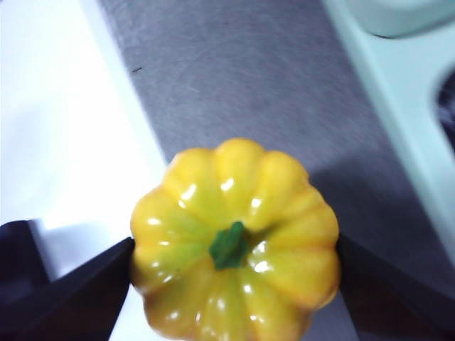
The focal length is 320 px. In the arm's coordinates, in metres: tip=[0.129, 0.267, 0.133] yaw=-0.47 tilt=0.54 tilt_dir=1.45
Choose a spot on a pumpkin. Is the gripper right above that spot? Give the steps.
Pumpkin: at (234, 238)
Where the gripper would land: (235, 246)
Offset right in the image: about 0.004 m
Offset up in the image: about 0.005 m
Image right, in the arm's axes = (cos(yaw), sin(yaw)) = (cos(-0.47), sin(-0.47)) = (0.892, -0.453)
Image up, in the arm's axes = (-sin(yaw), cos(yaw)) = (0.453, 0.892)
Move = offset right * image right + offset up * image up = 0.004 * (0.892, -0.453) + 0.005 * (0.453, 0.892) = (0.006, 0.003) m
New position = tip + move = (0.129, 0.267) + (0.006, 0.003) = (0.135, 0.270) m
Length of the move = sqrt(0.006^2 + 0.003^2) = 0.007 m
Lined up (within 0.02 m)? 0.007 < 0.02, so yes
